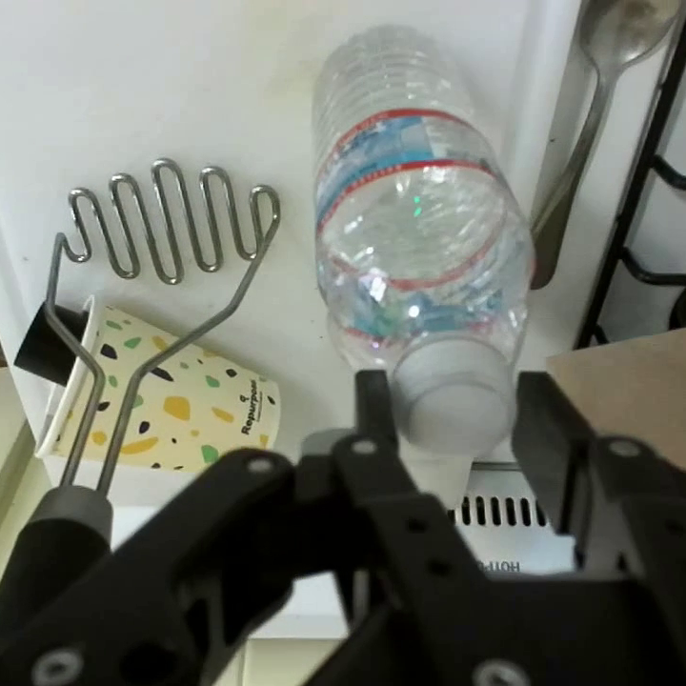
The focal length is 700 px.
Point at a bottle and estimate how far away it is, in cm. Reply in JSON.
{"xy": [425, 251], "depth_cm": 18.9}
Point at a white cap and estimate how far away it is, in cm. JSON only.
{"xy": [454, 393], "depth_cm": 16.2}
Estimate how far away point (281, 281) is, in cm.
37.6
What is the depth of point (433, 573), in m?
0.09
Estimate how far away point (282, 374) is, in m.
0.42
